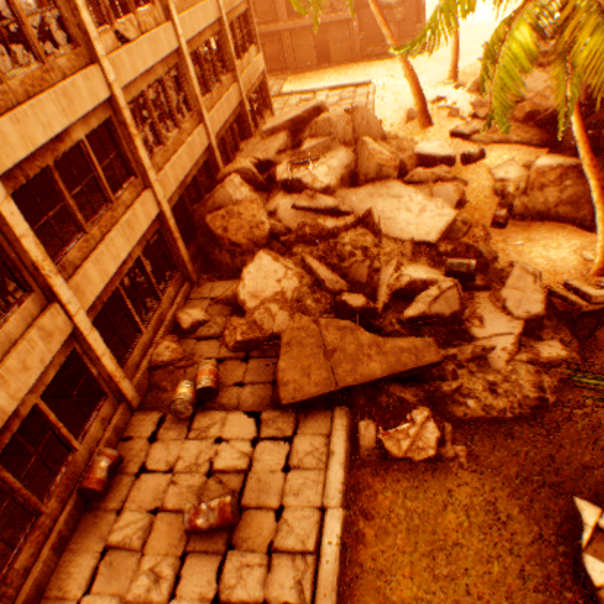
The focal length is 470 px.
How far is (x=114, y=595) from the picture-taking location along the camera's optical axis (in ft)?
26.3

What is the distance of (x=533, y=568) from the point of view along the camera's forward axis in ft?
24.5

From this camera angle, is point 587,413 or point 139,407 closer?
point 587,413

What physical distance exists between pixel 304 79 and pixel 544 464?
110 ft

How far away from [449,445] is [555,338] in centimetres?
453

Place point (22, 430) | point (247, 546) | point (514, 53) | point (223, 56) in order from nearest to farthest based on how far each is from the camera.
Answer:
1. point (247, 546)
2. point (514, 53)
3. point (22, 430)
4. point (223, 56)

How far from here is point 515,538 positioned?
25.9 ft

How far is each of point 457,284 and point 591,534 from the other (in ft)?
20.1

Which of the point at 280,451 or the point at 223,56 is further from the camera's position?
the point at 223,56

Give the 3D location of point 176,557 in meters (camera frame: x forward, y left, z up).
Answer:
(8.29, 2.29, -4.71)

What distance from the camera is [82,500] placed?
9559 mm

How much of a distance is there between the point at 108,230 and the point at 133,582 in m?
7.68

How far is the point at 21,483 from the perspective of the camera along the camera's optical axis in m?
8.32

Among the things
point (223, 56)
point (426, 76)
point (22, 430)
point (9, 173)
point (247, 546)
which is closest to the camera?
point (247, 546)

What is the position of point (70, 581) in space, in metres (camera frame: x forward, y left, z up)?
(8.35, 4.22, -5.15)

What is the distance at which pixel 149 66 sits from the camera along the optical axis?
13.9m

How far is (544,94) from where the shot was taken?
20418mm

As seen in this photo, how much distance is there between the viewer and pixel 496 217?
16011mm

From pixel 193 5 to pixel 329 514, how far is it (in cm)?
1738

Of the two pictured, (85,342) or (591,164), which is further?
(591,164)

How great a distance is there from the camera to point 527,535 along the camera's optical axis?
7972mm

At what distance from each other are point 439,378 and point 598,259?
19.5 feet

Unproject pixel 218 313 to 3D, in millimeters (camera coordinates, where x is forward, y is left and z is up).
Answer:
(13979, 2420, -413)
